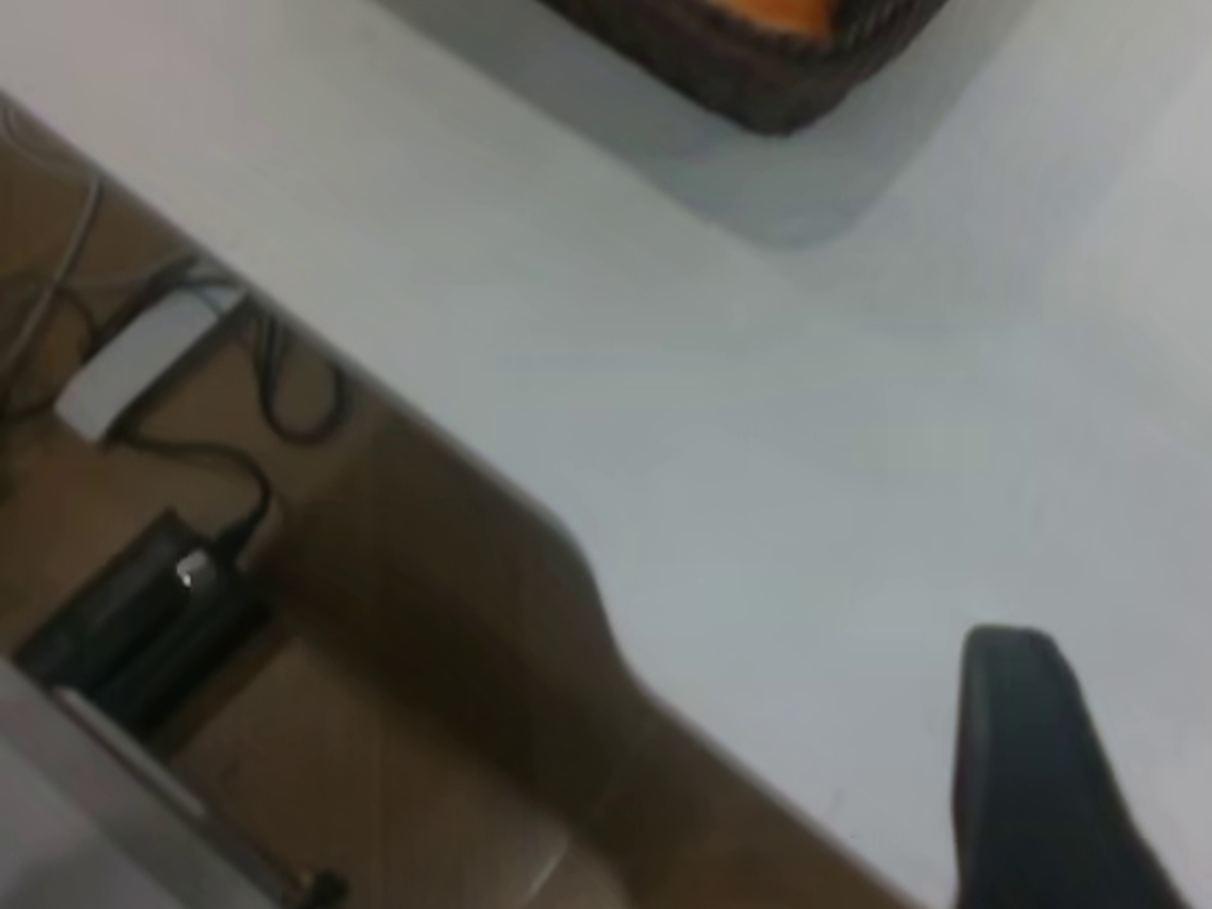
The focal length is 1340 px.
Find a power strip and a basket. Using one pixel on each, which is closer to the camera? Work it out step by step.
Power strip: pixel (147, 366), depth ≈ 137.0 cm
Basket: pixel (754, 56), depth ≈ 40.0 cm
Comparison: 40.0 < 137.0
Closer to the camera: basket
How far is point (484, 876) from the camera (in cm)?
119.7
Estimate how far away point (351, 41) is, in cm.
50.6
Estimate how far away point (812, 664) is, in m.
0.42
